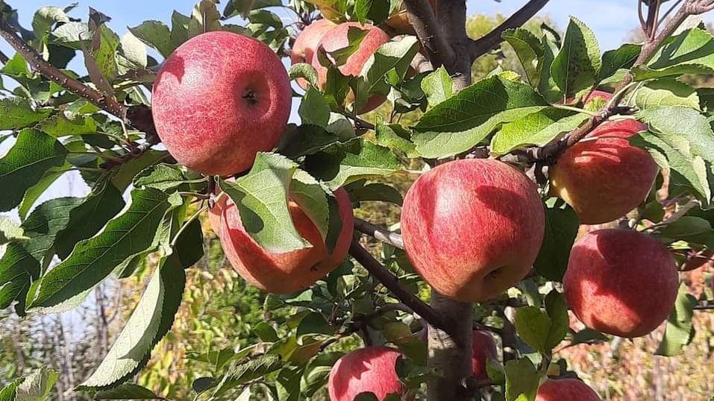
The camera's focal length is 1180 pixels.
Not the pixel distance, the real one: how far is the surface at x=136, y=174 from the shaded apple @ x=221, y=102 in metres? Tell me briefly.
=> The estimated distance from the shaded apple @ x=221, y=102 to the surface at x=136, y=174 is 0.079 meters.
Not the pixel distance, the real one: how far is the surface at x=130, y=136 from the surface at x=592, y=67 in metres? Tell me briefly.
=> The estimated distance from the surface at x=592, y=67 to the surface at x=130, y=136 is 0.258 meters.
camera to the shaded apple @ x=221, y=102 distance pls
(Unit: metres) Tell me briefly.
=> Looking through the camera, the shaded apple @ x=221, y=102 is about 0.605 meters away.
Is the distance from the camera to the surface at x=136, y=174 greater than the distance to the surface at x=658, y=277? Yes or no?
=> No
